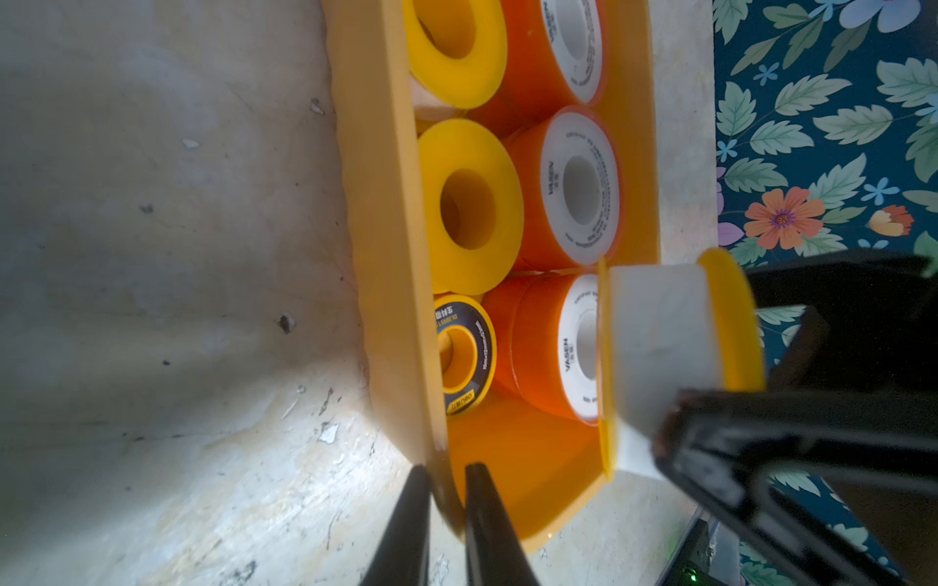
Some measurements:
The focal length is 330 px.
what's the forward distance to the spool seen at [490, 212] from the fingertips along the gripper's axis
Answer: 6.1 cm more.
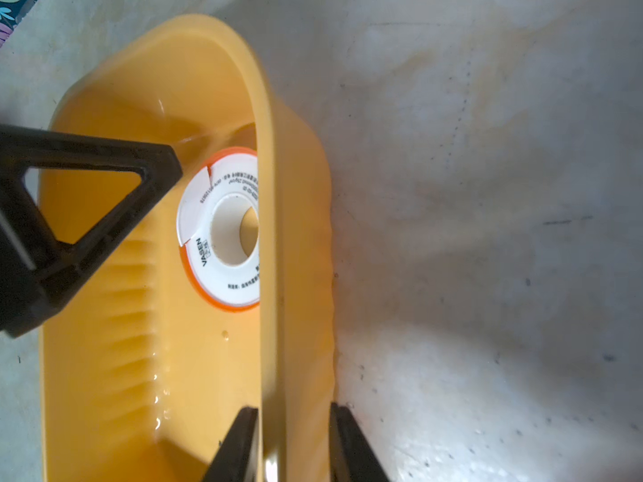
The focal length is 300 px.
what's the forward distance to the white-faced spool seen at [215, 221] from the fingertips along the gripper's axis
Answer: 7.4 cm more.
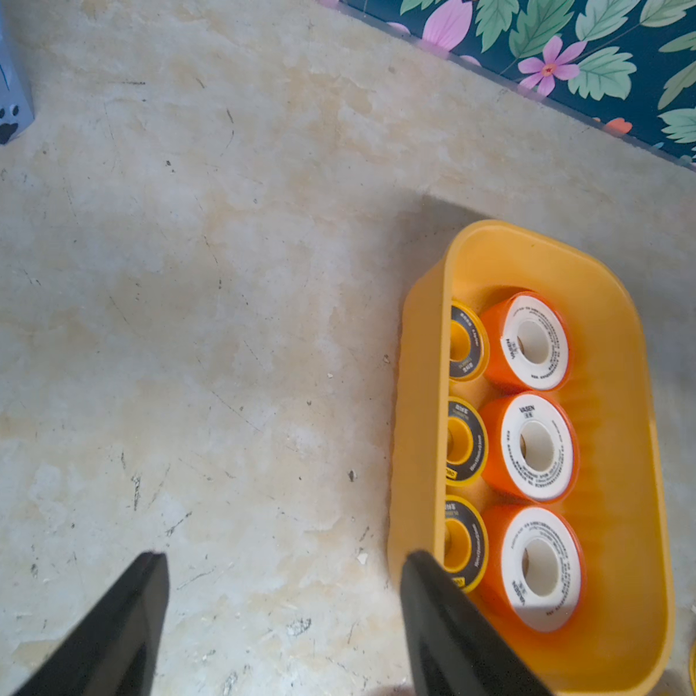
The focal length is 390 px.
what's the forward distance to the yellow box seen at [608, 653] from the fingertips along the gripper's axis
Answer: 6.2 cm more.
